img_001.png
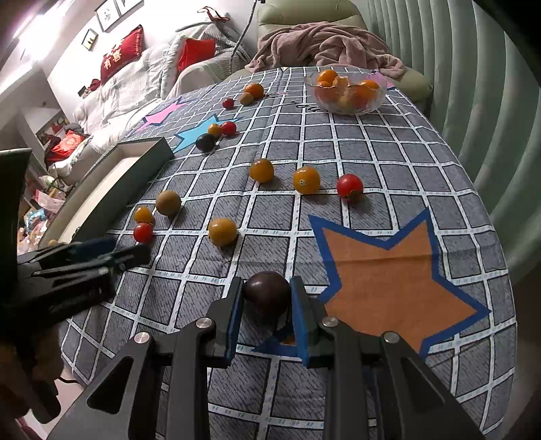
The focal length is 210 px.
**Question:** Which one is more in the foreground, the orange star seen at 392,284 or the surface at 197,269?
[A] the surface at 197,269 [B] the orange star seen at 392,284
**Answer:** [B]

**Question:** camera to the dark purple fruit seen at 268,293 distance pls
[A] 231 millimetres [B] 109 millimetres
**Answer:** [B]

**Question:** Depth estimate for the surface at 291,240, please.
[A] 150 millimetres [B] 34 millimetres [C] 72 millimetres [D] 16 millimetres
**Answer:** [A]

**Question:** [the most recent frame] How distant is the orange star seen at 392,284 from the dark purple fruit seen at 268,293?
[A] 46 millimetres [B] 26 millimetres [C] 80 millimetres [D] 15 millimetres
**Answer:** [C]

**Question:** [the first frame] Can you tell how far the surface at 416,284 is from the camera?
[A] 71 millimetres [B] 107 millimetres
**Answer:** [B]

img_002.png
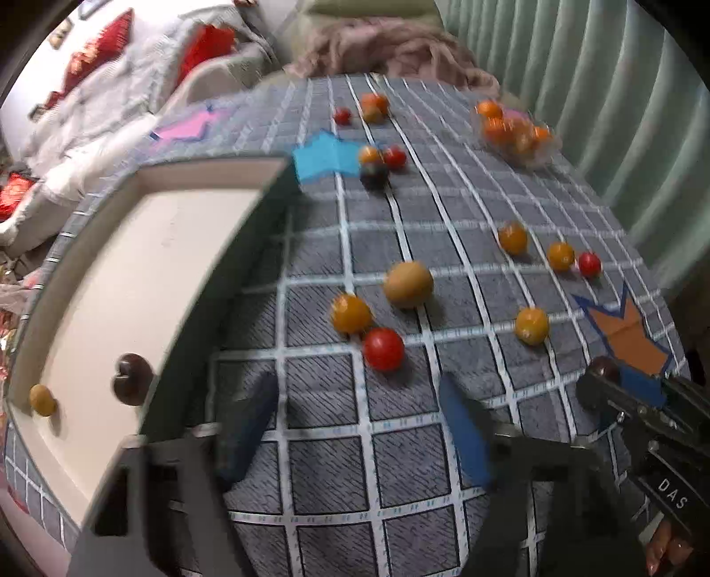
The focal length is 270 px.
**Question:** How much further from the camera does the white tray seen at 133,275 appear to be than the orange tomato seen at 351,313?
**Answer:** 26 millimetres

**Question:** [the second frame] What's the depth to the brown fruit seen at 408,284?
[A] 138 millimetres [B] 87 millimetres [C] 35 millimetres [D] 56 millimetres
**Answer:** [A]

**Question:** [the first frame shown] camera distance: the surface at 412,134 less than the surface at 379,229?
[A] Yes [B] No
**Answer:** [B]

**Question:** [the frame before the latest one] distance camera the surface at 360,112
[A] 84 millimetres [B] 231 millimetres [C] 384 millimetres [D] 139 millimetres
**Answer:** [B]

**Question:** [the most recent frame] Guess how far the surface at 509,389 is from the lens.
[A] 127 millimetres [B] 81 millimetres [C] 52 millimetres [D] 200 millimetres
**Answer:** [A]

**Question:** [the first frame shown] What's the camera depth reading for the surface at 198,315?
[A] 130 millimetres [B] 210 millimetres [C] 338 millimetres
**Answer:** [A]

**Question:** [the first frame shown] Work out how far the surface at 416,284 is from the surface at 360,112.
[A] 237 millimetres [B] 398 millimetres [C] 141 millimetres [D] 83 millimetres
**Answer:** [A]

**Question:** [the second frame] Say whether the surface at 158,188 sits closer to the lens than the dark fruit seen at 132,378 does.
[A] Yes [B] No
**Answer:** [B]

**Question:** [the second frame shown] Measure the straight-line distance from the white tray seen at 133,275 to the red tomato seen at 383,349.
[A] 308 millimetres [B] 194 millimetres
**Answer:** [B]

